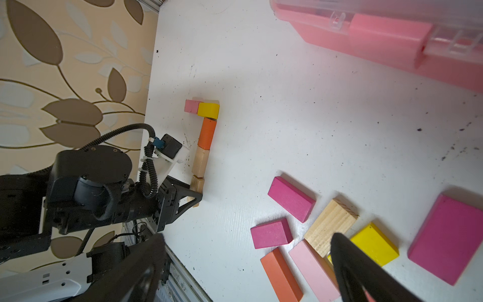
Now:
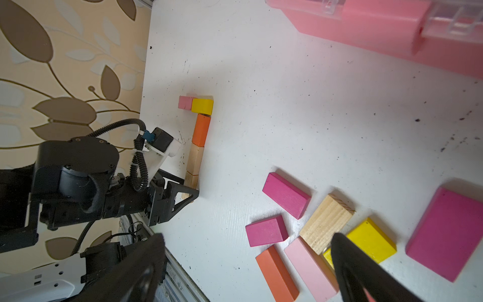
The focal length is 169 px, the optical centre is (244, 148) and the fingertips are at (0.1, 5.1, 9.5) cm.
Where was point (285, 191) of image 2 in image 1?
[290, 195]
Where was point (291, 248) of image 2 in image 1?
[295, 251]
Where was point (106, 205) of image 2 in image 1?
[117, 211]
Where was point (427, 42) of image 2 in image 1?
[429, 59]
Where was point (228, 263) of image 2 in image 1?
[232, 264]
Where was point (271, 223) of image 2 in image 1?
[276, 225]
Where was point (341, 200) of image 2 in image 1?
[345, 204]
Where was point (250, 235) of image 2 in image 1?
[255, 238]
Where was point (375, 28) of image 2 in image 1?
[381, 44]
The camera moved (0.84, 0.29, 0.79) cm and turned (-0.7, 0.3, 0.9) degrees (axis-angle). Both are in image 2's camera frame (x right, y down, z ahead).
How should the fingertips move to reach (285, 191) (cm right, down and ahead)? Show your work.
Match in image 1: (290, 195)
Lens distortion: small
With the camera's turn undone = (290, 195) rotated by (0.7, -0.3, -0.9) degrees = (290, 192)
Parallax in x = 290 − 285 = 5 px, too small to triangulate
Estimated depth ≈ 21.8 cm
Right of the camera ≈ 5.3 cm
Down from the camera ≈ 5.2 cm
From the fingertips = (right, down, depth) − fingertips = (5.3, 5.2, 21.8) − (0.1, 5.1, 9.5) = (5.2, 0.1, 12.3) cm
Between the fingers? no
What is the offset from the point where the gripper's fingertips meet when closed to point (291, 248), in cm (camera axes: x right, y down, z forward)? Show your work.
Match in image 1: (295, 251)
Lens distortion: small
With the camera's turn undone = (295, 251) rotated by (0.7, -0.3, -0.9) degrees = (295, 247)
Parallax in x = 295 − 291 = 4 px, too small to triangulate
Estimated depth ≈ 20.8 cm
Right of the camera ≈ 5.8 cm
Down from the camera ≈ 11.4 cm
From the fingertips = (right, down, depth) − fingertips = (5.8, 11.4, 20.8) − (0.1, 5.1, 9.5) = (5.7, 6.3, 11.3) cm
Between the fingers? no
